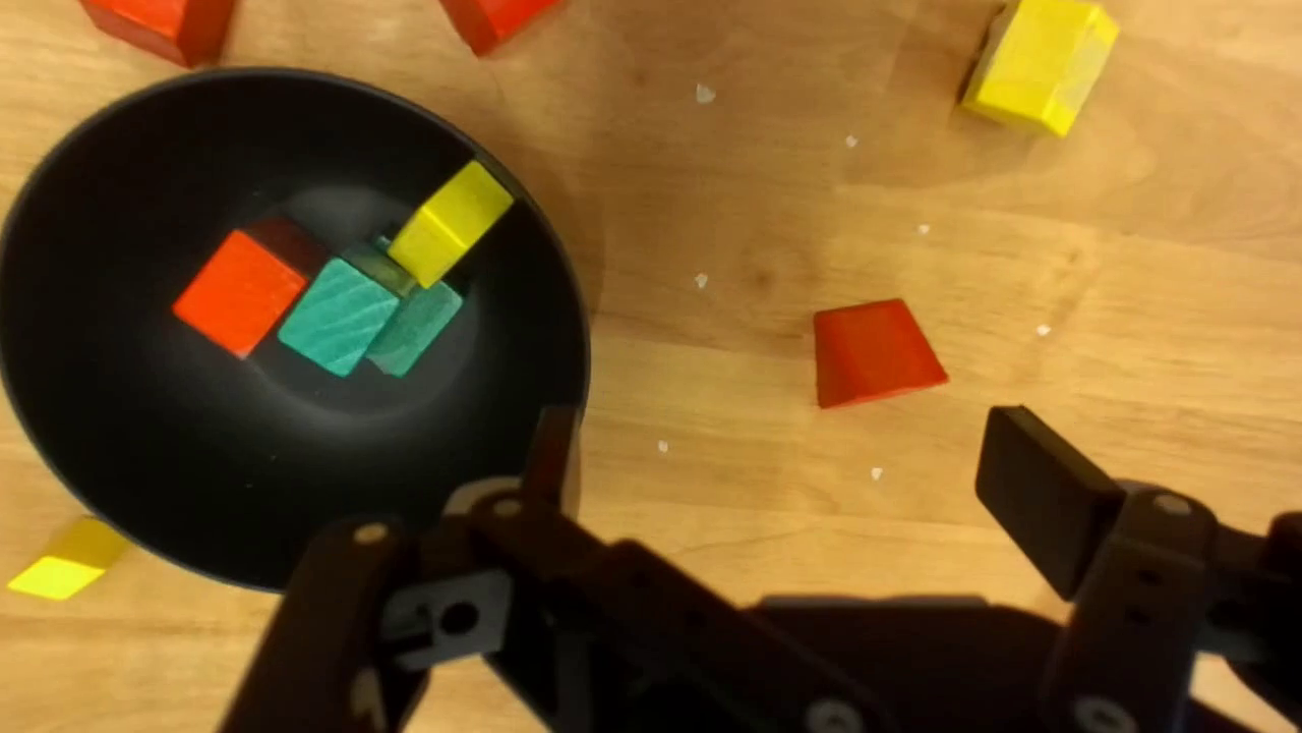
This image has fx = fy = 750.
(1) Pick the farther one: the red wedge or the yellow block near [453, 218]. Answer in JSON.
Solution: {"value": "red wedge"}
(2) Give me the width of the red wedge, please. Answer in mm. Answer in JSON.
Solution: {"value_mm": 46}
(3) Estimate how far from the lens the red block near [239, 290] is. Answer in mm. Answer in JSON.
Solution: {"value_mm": 241}
